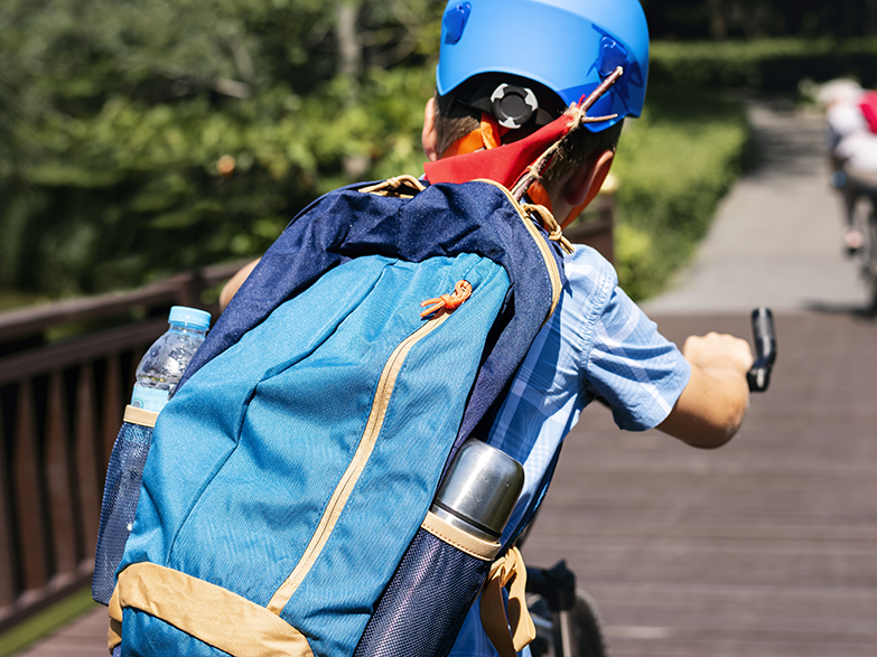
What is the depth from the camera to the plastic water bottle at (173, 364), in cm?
162.0
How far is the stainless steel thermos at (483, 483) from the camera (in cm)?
131.2
